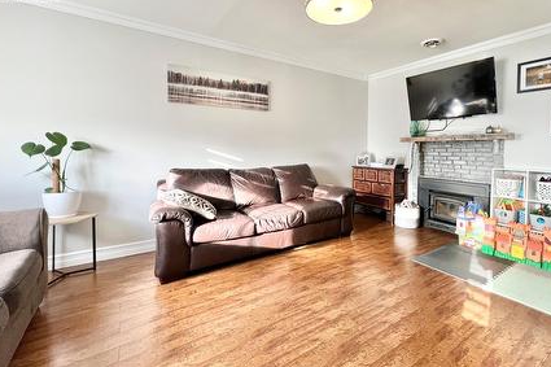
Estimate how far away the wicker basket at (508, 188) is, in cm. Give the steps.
Opposite edges: (494, 188), (523, 188)
True size: about 31.1 cm
Size in pixels = 523 - 494 = 29 px
Focal length: about 270 px
Depth = focal length * true size / size in pixels = 270 * 31.1 / 29 = 289.6 cm
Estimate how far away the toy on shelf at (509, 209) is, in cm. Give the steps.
Opposite edges: (492, 210), (523, 210)
True size: about 33.5 cm
Size in pixels = 523 - 492 = 31 px
Depth = focal length * true size / size in pixels = 270 * 33.5 / 31 = 291.8 cm
